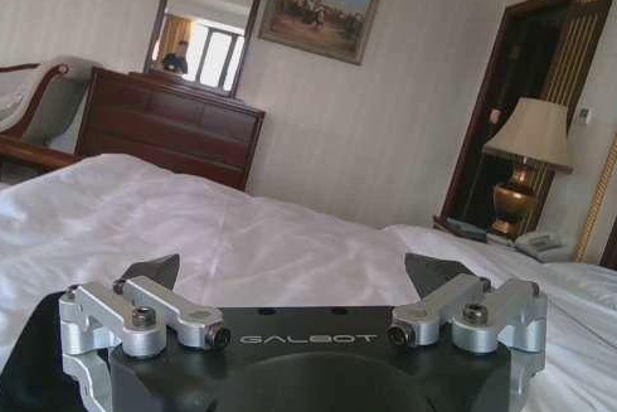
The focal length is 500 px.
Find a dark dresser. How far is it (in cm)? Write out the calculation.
Location: (184, 130)
Endpoints: (85, 109), (254, 145)
Span in the image = √((254 − 85)² + (145 − 109)²) = 173 px
Physical span ≈ 110.7 cm
Depth = focal length × physical span ÷ span in the image = 500 × 110.7 ÷ 173 = 319.9 cm
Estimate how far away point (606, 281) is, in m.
1.676
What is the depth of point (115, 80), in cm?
317.2
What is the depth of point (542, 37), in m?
3.305
